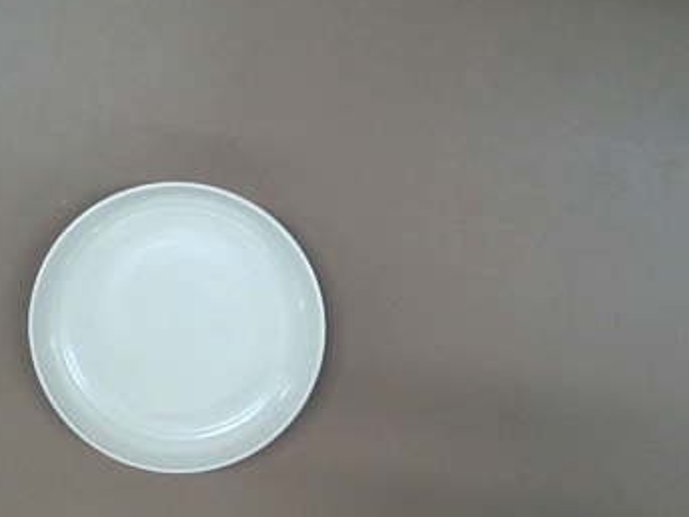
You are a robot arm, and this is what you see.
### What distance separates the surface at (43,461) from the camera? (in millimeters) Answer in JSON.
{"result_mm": 529}

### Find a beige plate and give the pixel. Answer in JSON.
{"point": [177, 329]}

